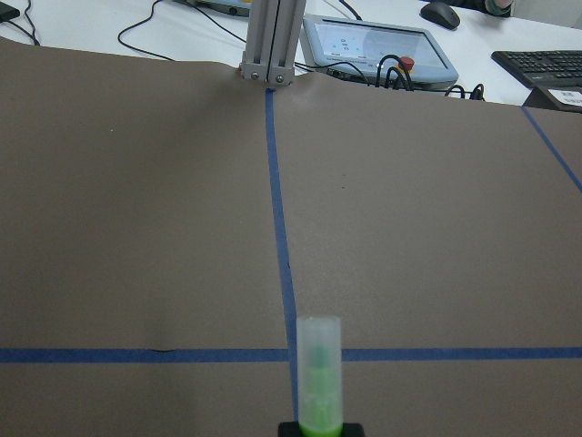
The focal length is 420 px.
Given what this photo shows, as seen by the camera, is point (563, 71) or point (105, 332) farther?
point (563, 71)

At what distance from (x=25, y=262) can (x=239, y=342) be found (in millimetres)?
178

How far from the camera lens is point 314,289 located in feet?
1.184

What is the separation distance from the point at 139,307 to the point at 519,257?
36.8 centimetres

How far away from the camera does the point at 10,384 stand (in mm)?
269

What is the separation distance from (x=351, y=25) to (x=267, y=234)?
709 millimetres

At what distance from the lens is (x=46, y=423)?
0.849 ft

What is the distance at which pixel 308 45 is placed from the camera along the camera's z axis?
852 millimetres

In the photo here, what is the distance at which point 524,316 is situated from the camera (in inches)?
15.08

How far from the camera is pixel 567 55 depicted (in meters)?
1.077

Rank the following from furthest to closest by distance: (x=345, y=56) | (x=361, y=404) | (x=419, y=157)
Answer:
1. (x=345, y=56)
2. (x=419, y=157)
3. (x=361, y=404)

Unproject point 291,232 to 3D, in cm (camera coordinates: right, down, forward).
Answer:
(0.0, 1.2, 39.8)

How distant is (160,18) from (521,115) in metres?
0.694

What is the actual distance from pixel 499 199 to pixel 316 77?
0.287 m

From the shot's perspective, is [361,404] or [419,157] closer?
[361,404]

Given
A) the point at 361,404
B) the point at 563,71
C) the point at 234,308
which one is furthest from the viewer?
the point at 563,71

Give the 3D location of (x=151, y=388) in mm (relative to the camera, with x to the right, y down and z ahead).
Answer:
(-94, 113, 284)

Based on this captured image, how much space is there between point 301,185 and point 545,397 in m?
0.282

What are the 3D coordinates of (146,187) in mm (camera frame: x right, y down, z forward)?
(-137, -32, 401)

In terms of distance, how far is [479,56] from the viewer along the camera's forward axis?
101.3 cm

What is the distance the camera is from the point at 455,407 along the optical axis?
31.4cm

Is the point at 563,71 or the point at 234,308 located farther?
the point at 563,71

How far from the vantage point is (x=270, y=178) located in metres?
0.440
